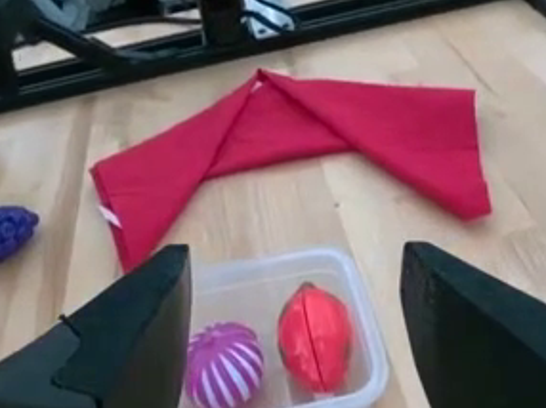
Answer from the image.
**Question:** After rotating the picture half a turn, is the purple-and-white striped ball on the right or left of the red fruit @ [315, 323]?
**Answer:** Right

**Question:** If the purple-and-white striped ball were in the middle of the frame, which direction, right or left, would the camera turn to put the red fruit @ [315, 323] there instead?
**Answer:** Right

